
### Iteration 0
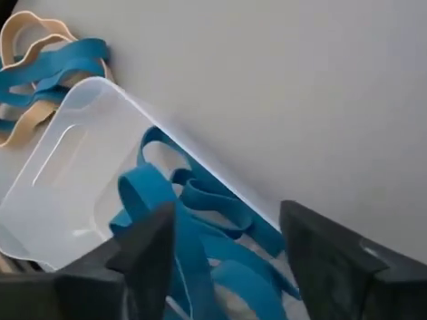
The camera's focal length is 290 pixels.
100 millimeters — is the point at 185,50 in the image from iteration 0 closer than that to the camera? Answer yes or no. no

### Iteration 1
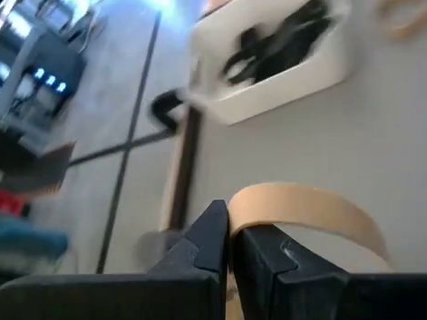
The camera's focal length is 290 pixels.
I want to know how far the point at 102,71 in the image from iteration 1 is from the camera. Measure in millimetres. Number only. 2850
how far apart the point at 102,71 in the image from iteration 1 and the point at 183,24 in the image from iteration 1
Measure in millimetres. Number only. 1041
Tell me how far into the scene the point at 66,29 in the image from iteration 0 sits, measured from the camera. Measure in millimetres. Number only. 262
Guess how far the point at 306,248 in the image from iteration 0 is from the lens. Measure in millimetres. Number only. 84
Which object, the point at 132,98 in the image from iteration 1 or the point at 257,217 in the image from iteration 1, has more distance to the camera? point at 132,98 in the image from iteration 1
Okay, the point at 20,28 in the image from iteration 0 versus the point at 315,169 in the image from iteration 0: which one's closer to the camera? point at 315,169 in the image from iteration 0
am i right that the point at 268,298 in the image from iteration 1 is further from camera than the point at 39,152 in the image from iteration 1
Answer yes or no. no
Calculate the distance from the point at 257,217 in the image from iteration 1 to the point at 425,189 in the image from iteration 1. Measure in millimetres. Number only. 230
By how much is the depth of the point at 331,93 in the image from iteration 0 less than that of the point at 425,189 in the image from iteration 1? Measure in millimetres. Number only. 41
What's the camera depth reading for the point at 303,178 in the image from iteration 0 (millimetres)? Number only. 210
